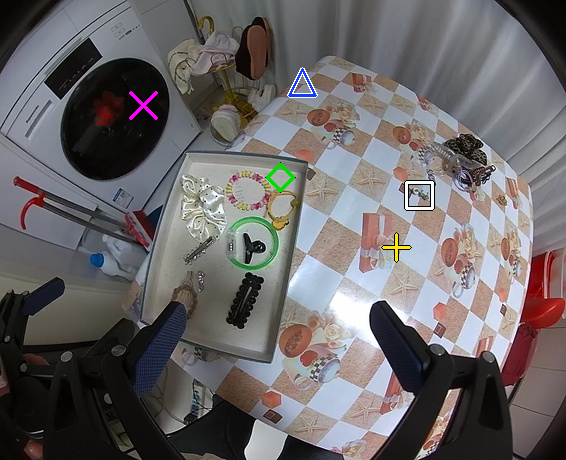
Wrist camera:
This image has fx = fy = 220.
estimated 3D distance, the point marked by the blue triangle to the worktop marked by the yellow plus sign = 0.410 m.
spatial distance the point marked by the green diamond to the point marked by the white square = 0.249 m.
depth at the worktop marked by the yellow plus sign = 0.307 m.
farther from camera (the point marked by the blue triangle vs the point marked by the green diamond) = The point marked by the blue triangle.
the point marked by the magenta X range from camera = 0.620 m.
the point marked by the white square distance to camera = 0.322 m.
